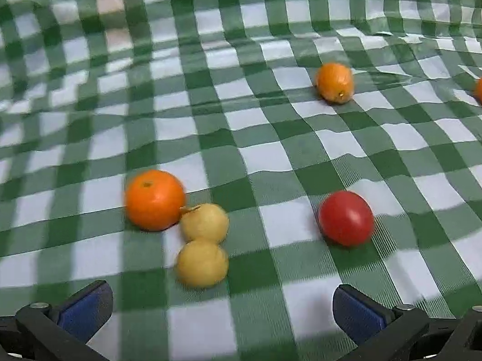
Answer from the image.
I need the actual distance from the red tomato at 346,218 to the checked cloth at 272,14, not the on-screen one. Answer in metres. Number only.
0.350
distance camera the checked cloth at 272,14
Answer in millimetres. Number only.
408
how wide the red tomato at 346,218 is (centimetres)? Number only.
3.2
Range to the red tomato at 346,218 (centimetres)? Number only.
17.9
